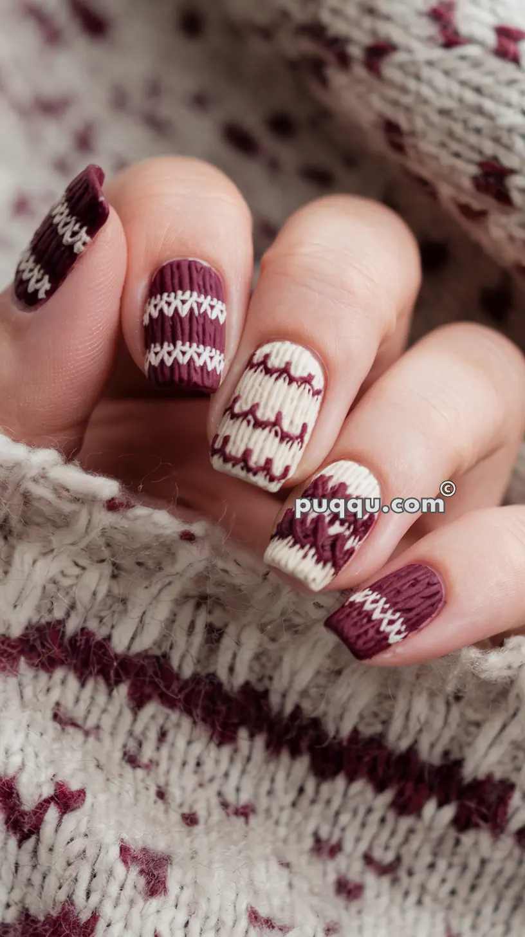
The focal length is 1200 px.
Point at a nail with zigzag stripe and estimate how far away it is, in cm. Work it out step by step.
Position in the image: (269, 416)
Endpoints: (245, 480), (299, 345)
Size in pixels = √((299 − 245)² + (480 − 345)²) = 145 px
True size ≈ 1.5 cm
Distance = focal length × true size / size in pixels = 1200 × 1.5 / 145 = 12.4 cm
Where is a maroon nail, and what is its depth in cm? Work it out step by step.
Position in the image: (61, 238)
Endpoints: (24, 304), (100, 168)
Size in pixels = √((100 − 24)² + (304 − 168)²) = 156 px
True size ≈ 1.6 cm
Distance = focal length × true size / size in pixels = 1200 × 1.6 / 156 = 12.3 cm
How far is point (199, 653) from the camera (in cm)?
13.2
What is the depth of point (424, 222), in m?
0.17
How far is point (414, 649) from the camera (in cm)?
12.2
